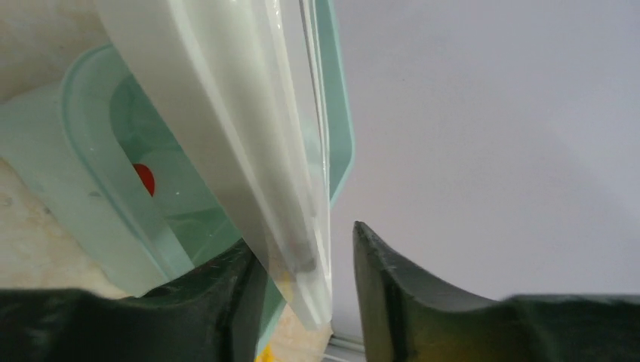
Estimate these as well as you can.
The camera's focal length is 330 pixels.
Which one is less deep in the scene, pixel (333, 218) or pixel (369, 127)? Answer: pixel (369, 127)
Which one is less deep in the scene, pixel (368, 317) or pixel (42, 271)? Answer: pixel (368, 317)
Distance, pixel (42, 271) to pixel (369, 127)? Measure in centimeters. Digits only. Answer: 47.4
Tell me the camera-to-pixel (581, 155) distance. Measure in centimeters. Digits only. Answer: 47.1
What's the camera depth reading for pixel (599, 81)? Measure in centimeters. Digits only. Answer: 42.4
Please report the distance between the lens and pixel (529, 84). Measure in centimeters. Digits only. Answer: 45.5
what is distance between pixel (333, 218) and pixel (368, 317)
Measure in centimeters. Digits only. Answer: 59.0
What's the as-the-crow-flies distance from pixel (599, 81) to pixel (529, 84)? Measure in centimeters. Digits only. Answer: 7.9
